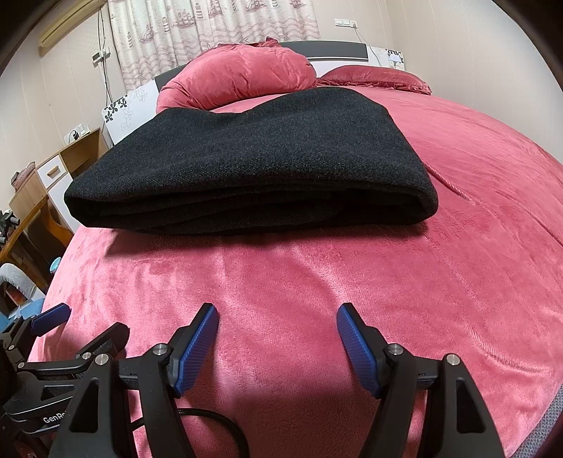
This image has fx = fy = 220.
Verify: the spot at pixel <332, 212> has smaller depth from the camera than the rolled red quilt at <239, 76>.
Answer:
yes
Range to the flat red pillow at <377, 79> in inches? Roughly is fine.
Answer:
36
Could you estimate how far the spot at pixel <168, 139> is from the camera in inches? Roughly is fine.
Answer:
8
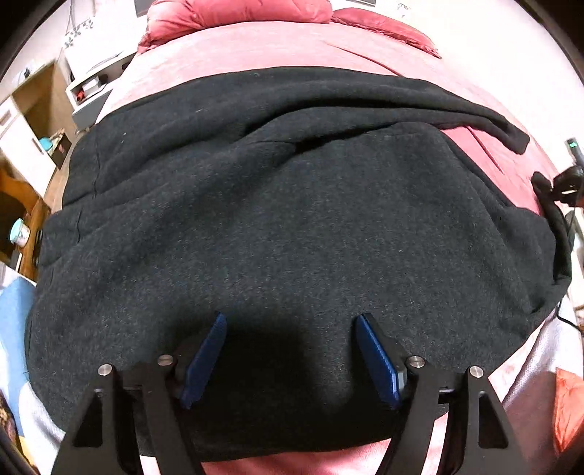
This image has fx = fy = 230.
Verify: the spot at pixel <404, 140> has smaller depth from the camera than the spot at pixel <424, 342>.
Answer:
no
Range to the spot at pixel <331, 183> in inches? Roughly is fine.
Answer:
6
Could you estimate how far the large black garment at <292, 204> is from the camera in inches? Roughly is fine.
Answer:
6
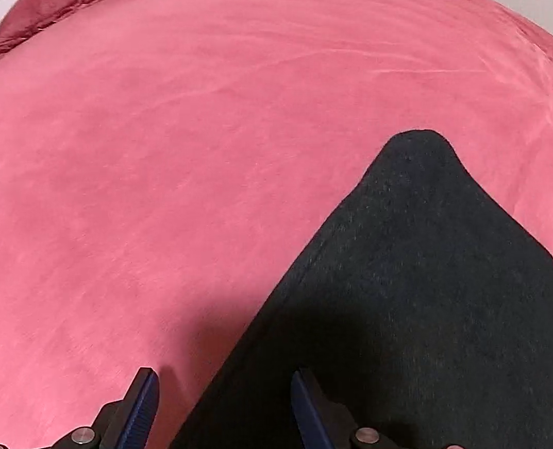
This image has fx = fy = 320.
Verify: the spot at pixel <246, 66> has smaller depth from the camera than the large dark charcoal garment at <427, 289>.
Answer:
no
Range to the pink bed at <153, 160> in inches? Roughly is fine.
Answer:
8
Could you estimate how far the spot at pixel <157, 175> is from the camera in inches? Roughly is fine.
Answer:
7
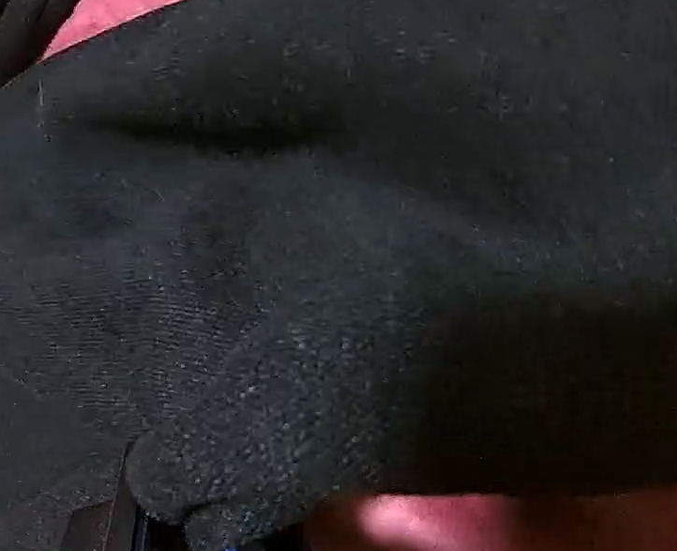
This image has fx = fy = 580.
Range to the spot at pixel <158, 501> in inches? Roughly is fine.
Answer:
3
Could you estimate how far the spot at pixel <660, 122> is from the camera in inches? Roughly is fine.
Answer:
3
